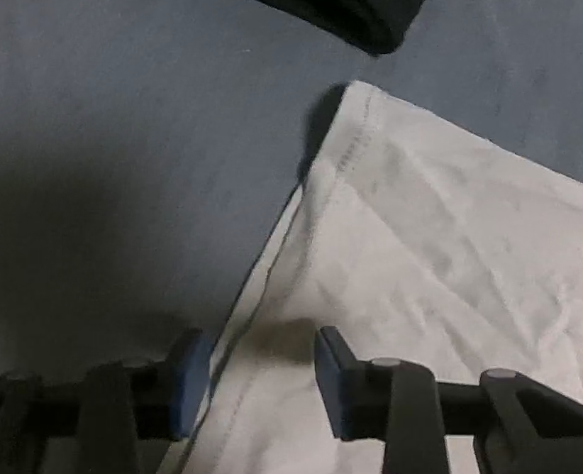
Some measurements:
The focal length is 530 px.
1. please estimate depth for the surface at (x=26, y=209)
In m, please. Number only.
0.194
2. Estimate how far from the lens the surface at (x=430, y=87) is. In m, please. Number only.
0.204
3. How far does the surface at (x=213, y=123) lie from the point of view of this shot (m)? Number only.
0.202
4. How much farther from the viewer is the surface at (x=57, y=69) than the surface at (x=549, y=414) (m)? Number only.
0.126
5. What's the depth to the surface at (x=23, y=175) (m)? Number only.
0.196
6. Distance between the surface at (x=213, y=123) and the surface at (x=430, y=87) please
In m, please. Number only.
0.089
7. Would you say the surface at (x=580, y=140) sits under 0.081 m away from the camera? (Y/N)
N
